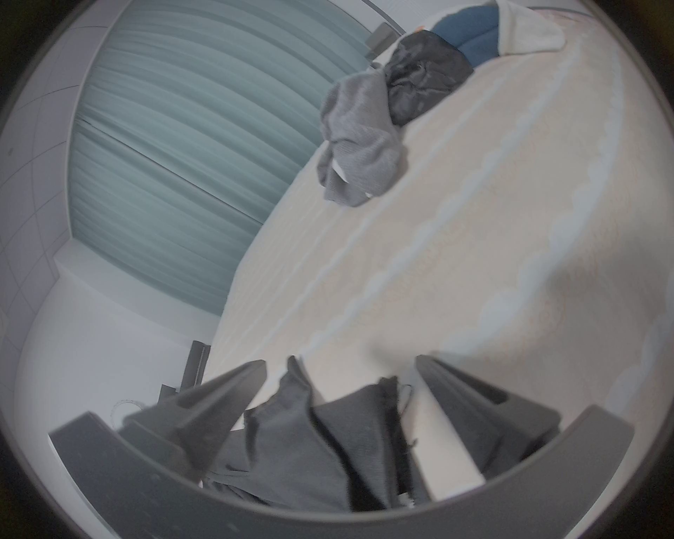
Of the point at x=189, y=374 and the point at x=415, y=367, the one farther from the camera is the point at x=189, y=374.
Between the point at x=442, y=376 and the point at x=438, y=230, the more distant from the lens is the point at x=438, y=230.
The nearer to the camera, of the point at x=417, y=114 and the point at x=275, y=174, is the point at x=417, y=114.
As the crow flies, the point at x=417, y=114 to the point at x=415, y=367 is 34cm.
